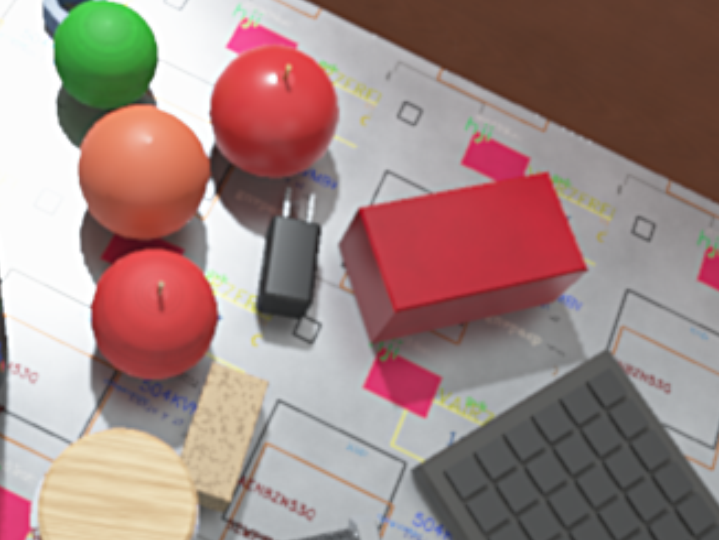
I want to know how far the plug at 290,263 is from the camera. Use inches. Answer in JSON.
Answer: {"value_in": 22.3}
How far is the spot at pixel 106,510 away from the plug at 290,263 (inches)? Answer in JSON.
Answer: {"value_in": 8.0}
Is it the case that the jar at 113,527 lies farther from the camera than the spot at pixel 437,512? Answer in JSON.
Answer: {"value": false}
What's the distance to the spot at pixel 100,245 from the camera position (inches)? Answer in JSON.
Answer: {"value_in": 22.5}
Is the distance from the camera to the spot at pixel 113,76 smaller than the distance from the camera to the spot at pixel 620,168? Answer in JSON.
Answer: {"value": true}
